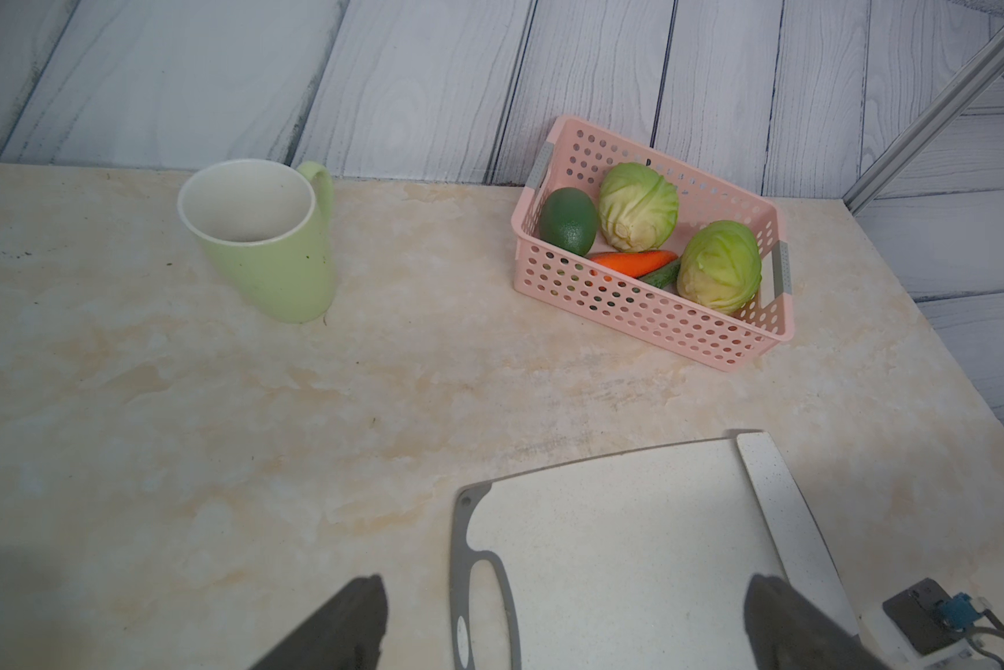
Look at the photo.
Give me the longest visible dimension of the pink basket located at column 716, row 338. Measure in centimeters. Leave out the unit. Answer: 29.2
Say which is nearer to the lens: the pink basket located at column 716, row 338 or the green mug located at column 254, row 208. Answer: green mug
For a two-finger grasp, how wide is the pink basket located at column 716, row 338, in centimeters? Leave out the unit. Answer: 20.8
